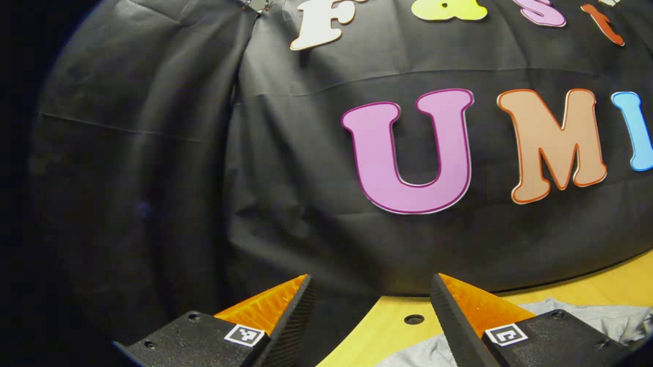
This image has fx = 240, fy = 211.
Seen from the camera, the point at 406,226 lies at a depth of 54 cm.
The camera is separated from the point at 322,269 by 64 cm.
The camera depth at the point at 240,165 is 66 cm.
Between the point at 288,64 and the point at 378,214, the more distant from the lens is the point at 288,64.
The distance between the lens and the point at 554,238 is 37 cm.
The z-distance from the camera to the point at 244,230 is 65 cm.
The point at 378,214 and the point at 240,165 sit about 42 cm from each other.
